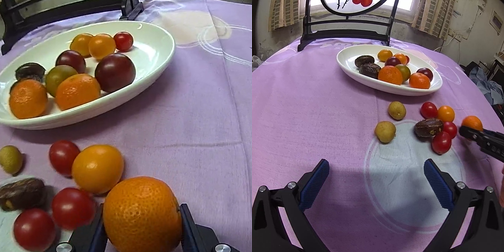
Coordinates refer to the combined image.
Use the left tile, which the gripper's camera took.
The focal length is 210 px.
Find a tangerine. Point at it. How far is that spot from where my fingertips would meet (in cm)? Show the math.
Where the fingertips would meet: pixel (146, 214), depth ≈ 12.9 cm
Tangerine: pixel (142, 218), depth ≈ 9.1 cm
Ahead = object depth - fingertip depth = 9.1 - 12.9 = -3.8 cm
Right of the fingertips ≈ -0.2 cm
Down from the fingertips ≈ -0.9 cm
Distance = sqrt(ahead^2 + right^2 + down^2) = sqrt((-3.8)^2 + (-0.2)^2 + (-0.9)^2) = 3.9 cm
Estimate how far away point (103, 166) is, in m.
0.137
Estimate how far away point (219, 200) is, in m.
0.139
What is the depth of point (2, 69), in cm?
32.9
